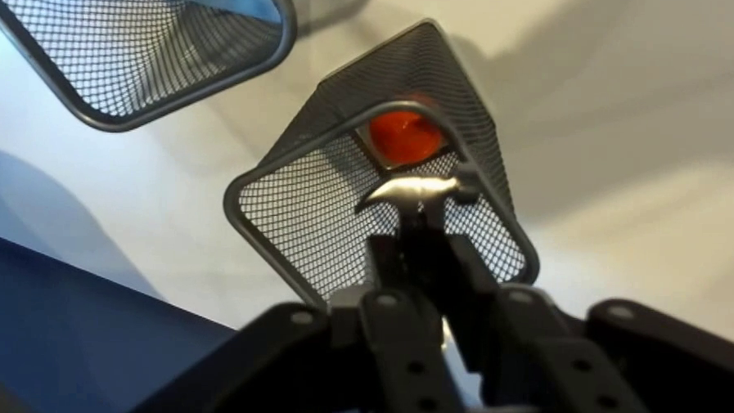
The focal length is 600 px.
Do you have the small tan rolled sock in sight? no
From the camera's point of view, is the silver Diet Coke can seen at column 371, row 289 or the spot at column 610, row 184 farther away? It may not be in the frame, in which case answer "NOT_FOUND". NOT_FOUND
